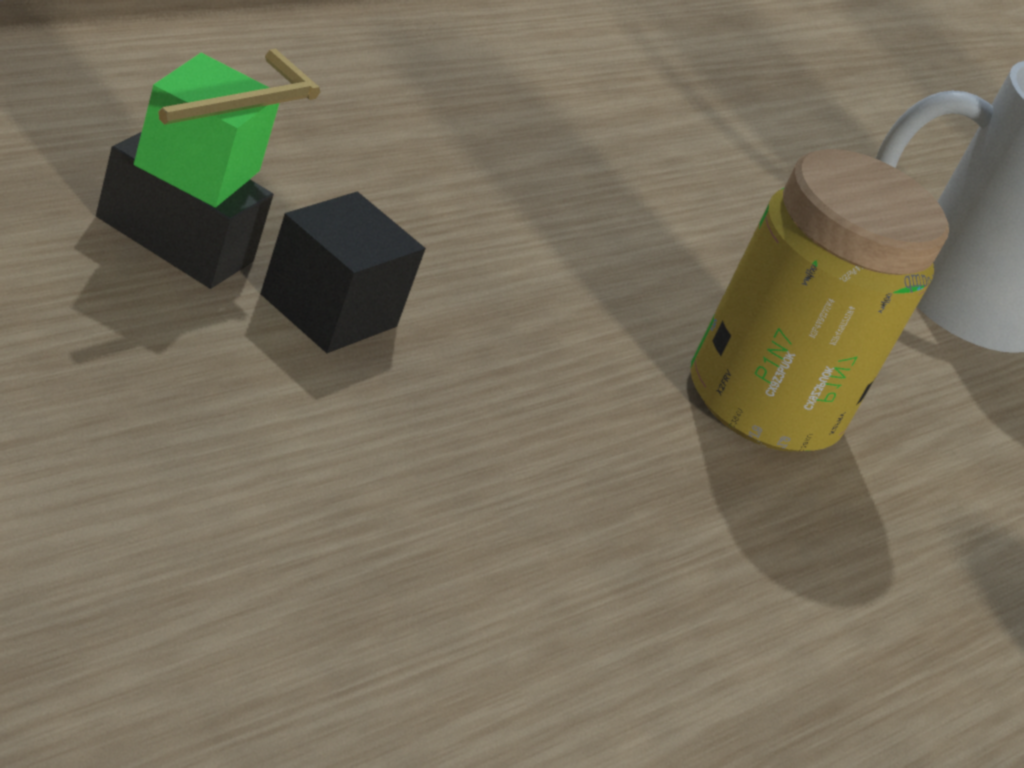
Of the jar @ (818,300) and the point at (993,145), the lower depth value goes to the jar @ (818,300).
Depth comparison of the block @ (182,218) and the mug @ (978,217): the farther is the mug.
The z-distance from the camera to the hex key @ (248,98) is sixty-six centimetres.
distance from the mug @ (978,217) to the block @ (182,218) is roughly thirty-five centimetres
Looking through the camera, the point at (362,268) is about sixty-six centimetres away.
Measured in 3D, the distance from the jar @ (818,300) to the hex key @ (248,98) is twenty-two centimetres.
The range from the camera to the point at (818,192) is sixty-seven centimetres.
